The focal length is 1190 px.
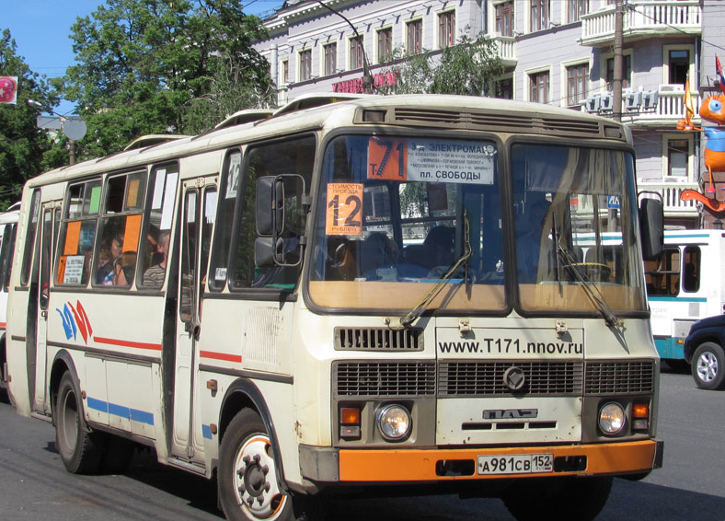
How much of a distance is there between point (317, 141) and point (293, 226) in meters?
0.52

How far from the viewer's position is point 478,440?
22.3 feet

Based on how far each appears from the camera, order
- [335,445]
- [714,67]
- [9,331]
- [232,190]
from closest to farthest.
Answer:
[335,445], [232,190], [9,331], [714,67]

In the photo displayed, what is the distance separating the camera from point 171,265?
351 inches

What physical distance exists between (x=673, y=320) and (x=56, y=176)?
1576 cm

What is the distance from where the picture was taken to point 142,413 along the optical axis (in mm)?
9172

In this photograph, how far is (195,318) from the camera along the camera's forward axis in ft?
27.5

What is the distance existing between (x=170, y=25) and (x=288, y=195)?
158ft

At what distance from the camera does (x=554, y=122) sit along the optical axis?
24.3 ft

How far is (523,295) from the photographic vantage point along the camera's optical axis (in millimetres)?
7034

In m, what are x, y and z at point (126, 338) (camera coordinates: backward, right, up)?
(-9.53, -1.89, -0.62)

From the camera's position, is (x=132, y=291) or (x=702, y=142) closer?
(x=132, y=291)

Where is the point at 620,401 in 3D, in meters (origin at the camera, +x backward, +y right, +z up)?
(-7.22, 1.56, -0.85)

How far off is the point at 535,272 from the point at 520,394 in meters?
0.74

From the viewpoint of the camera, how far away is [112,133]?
172 feet

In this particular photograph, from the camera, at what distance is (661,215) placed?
7.76m

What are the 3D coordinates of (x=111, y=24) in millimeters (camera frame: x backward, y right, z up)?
(-55489, -11703, 11016)

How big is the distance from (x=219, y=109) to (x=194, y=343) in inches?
1228

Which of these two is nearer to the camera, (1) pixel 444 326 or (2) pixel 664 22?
(1) pixel 444 326

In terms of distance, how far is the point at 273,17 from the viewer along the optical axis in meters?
61.3

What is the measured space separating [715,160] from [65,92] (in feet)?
101

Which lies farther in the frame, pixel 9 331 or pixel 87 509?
pixel 9 331

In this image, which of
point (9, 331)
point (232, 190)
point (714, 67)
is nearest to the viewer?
point (232, 190)
